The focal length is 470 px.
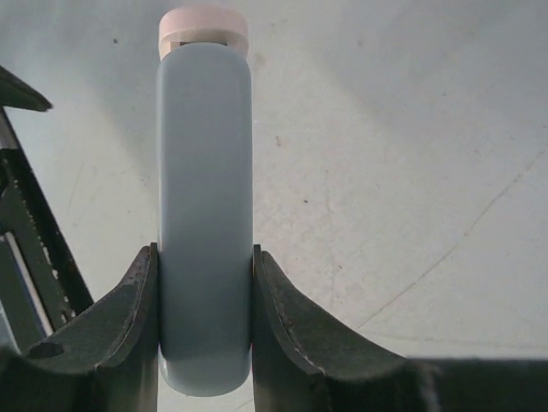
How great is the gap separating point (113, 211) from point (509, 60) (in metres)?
0.312

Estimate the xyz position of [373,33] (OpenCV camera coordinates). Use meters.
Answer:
(0.055, -0.097, 0.270)

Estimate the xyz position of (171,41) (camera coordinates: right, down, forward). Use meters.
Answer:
(-0.033, -0.052, 0.144)

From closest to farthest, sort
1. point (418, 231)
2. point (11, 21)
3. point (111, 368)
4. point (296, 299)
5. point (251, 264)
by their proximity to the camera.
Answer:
1. point (111, 368)
2. point (296, 299)
3. point (251, 264)
4. point (418, 231)
5. point (11, 21)

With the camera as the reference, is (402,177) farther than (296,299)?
Yes

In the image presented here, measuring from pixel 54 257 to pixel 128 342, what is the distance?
17.11 inches

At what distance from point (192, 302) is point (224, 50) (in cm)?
7.2

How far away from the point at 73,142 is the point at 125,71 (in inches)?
3.79

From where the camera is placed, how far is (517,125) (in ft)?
0.771

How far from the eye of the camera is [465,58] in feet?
0.805

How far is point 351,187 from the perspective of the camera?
0.918 feet

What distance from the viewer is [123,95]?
38.7 centimetres

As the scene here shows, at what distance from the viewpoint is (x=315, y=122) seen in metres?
0.291

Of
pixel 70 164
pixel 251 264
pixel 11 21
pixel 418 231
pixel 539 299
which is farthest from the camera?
pixel 11 21

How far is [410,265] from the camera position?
263 mm

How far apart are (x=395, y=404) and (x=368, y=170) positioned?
0.795ft

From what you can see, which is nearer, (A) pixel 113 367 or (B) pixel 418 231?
(A) pixel 113 367

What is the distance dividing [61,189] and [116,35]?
0.529 ft

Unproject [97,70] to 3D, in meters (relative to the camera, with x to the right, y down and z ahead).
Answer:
(-0.161, -0.123, 0.406)

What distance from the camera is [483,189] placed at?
24.3cm

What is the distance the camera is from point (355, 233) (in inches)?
11.01

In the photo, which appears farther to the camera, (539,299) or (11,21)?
(11,21)

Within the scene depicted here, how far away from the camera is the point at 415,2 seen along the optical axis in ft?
0.845
